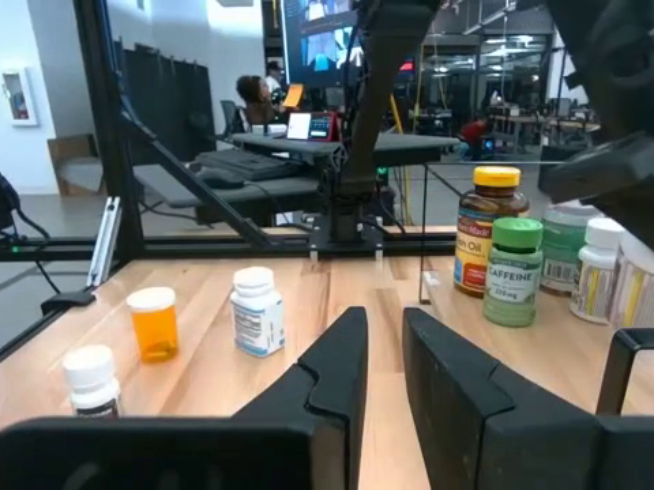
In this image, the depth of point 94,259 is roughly 67.8 centimetres.
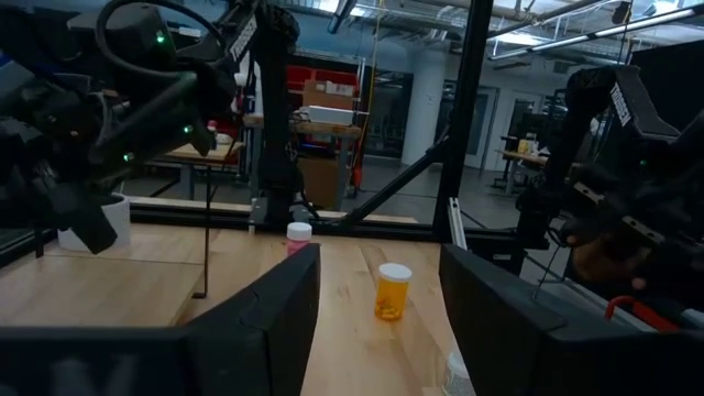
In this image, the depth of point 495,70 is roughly 473.1 centimetres.
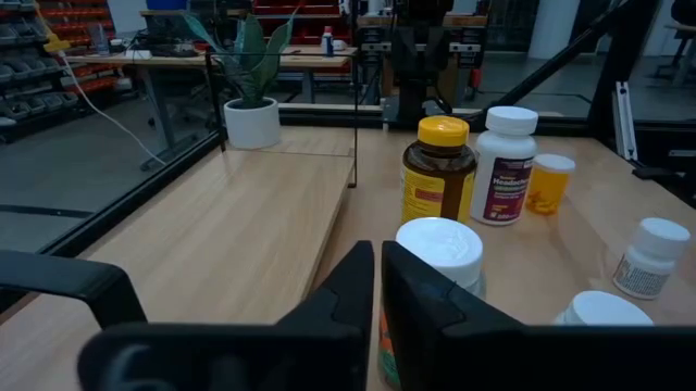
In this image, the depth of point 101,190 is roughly 247.5 centimetres.
